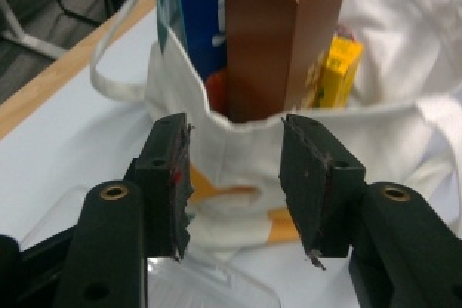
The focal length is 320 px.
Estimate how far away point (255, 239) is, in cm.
25.0
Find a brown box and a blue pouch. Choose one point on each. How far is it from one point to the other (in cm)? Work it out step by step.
Brown box: at (277, 25), depth ≈ 18.4 cm
Blue pouch: at (200, 3), depth ≈ 20.0 cm
Offset across the image ≈ 4.8 cm
Depth offset = 20.0 - 18.4 = 1.6 cm
Distance = √(offset across the image² + depth offset²) = √(4.8² + 1.6²) = 5.1 cm
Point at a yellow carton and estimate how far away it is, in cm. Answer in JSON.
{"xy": [336, 70], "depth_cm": 24.2}
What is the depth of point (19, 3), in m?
1.928
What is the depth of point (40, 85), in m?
0.454
